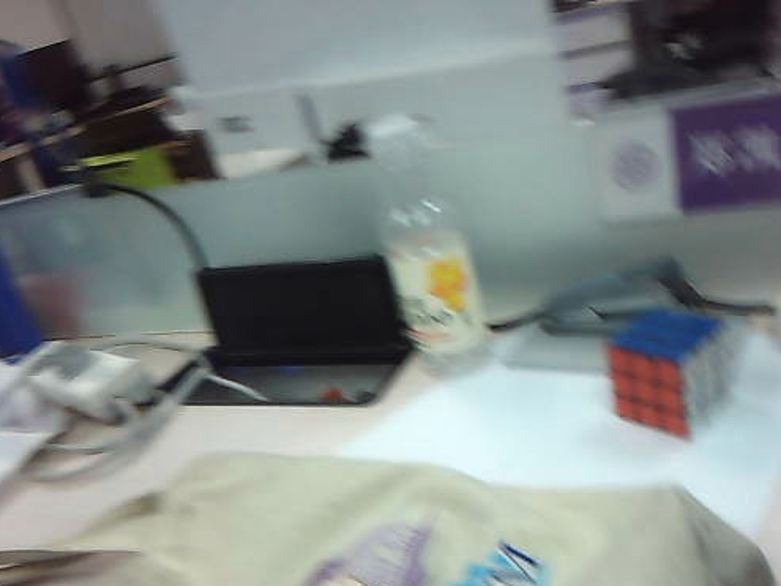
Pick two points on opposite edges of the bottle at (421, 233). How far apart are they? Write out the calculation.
Real span ~ 20.9 cm
Endpoints: (387, 117), (461, 369)
Apparent span = sqrt((461 - 387)**2 + (369 - 117)**2) = 263 px
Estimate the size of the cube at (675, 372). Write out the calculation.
Real span ~ 8.5 cm
Endpoints: (608, 359), (729, 383)
Apparent span = sqrt((729 - 608)**2 + (383 - 359)**2) = 123 px
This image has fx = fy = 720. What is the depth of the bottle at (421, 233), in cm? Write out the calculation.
Distance = focal length * real span / apparent span = 720 * 20.9 / 263 = 57.2 cm
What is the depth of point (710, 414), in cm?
49.1
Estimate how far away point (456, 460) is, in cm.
51.1
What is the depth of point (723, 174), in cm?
54.9
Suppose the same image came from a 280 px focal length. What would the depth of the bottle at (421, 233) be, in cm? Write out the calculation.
Distance = focal length * real span / apparent span = 280 * 20.9 / 263 = 22.3 cm
